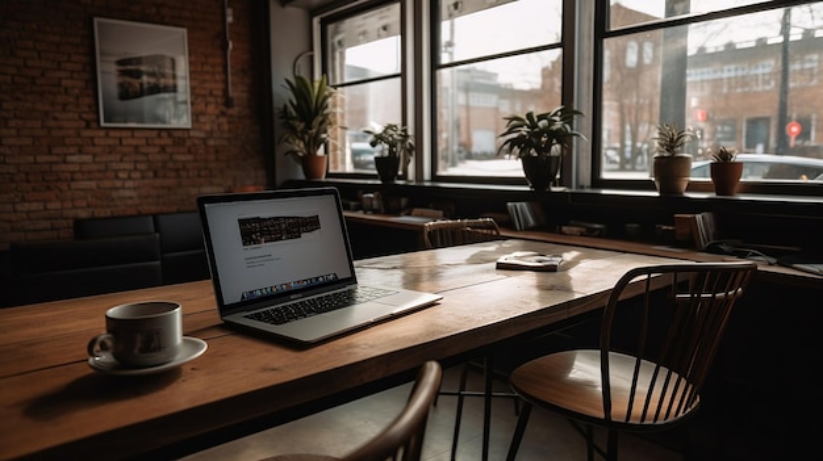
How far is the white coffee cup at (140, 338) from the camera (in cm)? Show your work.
Edge pixels: (87, 342), (182, 342)
True size ≈ 16.1 cm
Size in the image = 182 - 87 = 95 px
Focal length ≈ 610 px
Distance = focal length × true size / size in the image = 610 × 16.1 / 95 = 103.4 cm
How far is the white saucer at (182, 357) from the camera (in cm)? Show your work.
Edge pixels: (90, 368), (208, 347)
True size ≈ 20.4 cm
Size in the image = √((208 - 90)² + (368 - 347)²) = 120 px
Distance = focal length × true size / size in the image = 610 × 20.4 / 120 = 103.7 cm
